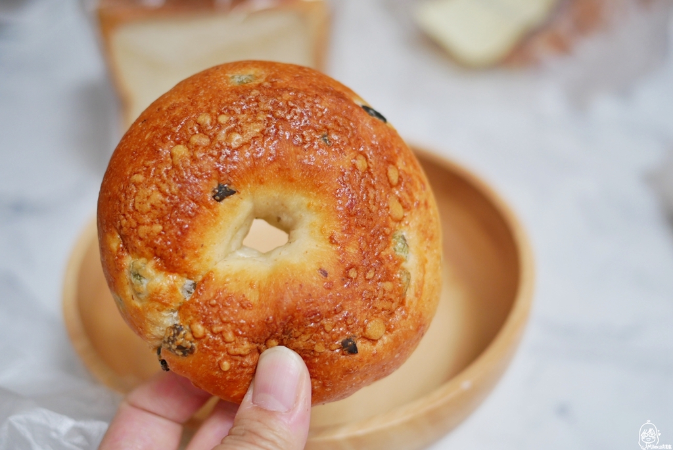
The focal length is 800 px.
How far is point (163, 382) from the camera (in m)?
0.197
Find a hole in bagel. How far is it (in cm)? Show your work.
Position in the image: (264, 236)
Edge pixels: (246, 235), (288, 238)
Apparent span = √((288 − 246)² + (238 − 235)²) = 42 px
Real span ≈ 1.2 cm
Distance = focal length × real span / apparent span = 800 × 1.2 / 42 = 22.9 cm
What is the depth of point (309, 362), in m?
0.162
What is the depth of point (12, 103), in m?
0.312
